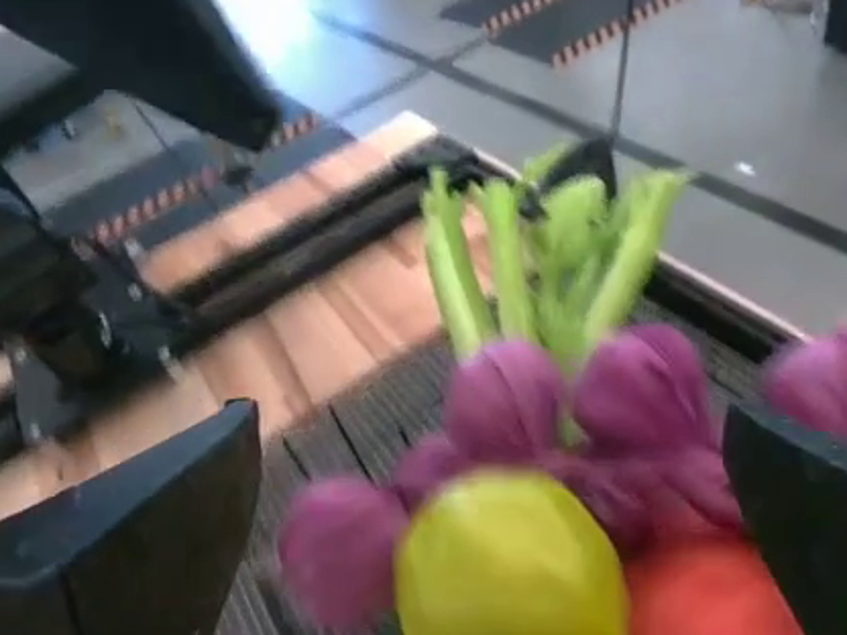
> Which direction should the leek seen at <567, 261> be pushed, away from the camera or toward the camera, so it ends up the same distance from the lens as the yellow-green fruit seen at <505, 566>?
Toward the camera
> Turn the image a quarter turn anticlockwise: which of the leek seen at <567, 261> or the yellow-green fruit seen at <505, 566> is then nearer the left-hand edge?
The leek
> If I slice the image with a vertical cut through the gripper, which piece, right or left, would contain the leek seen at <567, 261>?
Right
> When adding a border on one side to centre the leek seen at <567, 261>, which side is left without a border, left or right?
Left
